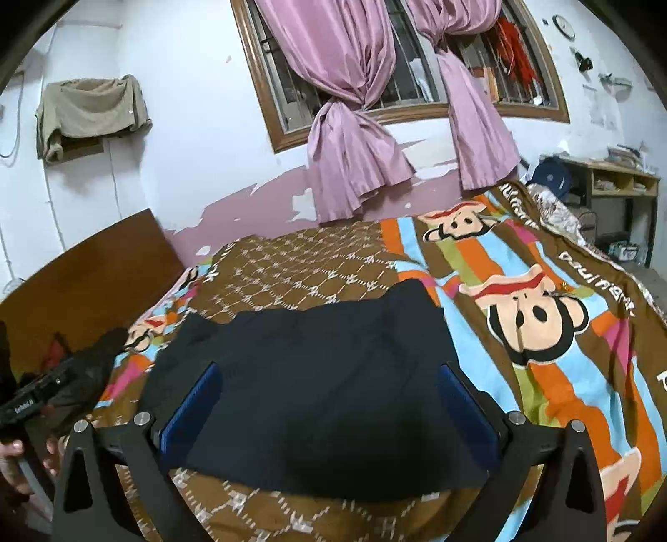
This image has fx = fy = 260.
Checking: how far is point (283, 410) from my camera right now?
=> 10.8 inches
depth from camera for point (316, 399)
=> 10.9 inches
Checking: how far is point (483, 205) from point (206, 439)?
=> 47.1 inches
